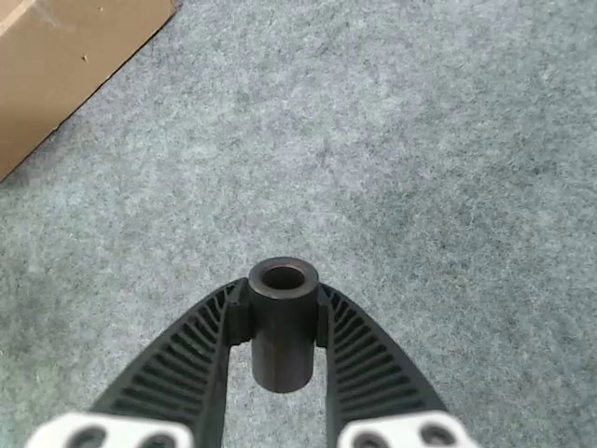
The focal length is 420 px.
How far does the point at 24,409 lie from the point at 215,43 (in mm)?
252

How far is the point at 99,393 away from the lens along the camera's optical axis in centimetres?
23.5

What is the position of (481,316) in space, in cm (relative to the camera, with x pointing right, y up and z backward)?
(8.0, -4.3, -19.4)

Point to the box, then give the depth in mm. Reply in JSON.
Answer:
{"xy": [66, 55], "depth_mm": 262}

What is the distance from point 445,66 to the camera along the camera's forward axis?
0.229 meters

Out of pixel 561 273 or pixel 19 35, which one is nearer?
pixel 561 273

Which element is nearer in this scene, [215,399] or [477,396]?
[215,399]

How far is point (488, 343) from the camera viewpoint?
191 millimetres

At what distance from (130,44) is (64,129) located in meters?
0.074

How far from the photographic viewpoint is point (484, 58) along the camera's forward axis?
0.737ft

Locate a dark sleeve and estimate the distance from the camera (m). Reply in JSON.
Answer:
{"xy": [283, 331], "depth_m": 0.119}

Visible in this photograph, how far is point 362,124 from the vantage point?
9.21 inches

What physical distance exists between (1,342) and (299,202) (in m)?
0.207

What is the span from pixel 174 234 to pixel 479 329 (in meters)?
0.172

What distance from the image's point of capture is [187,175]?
256 millimetres

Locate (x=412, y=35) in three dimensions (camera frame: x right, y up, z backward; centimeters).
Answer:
(6.0, 10.7, -23.9)

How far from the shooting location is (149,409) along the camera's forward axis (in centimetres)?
8.0

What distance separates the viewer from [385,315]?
0.206 meters

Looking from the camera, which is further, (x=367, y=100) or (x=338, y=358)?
(x=367, y=100)
